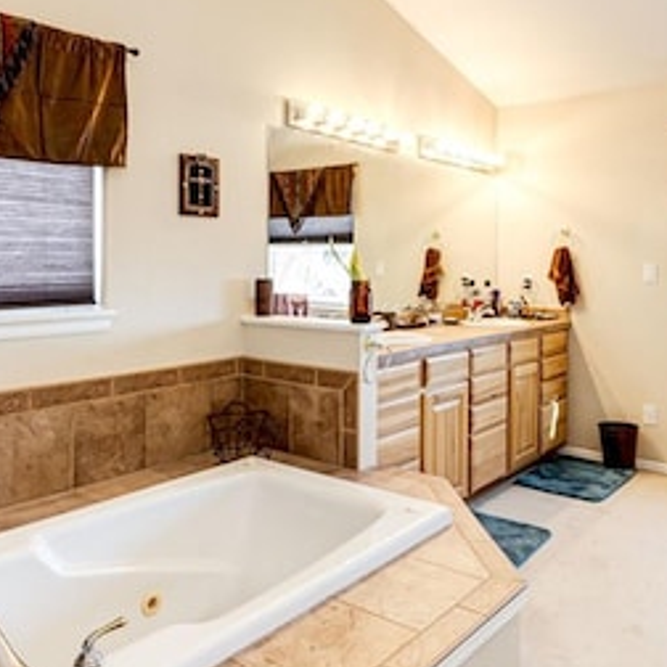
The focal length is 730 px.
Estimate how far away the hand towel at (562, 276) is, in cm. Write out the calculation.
Edge pixels: (556, 246), (570, 307)
Real size ≈ 38.8 cm
Apparent size = sqrt((570 - 556)^2 + (307 - 246)^2) = 63 px
Distance from the camera = focal length * real size / apparent size = 730 * 38.8 / 63 = 449.6 cm
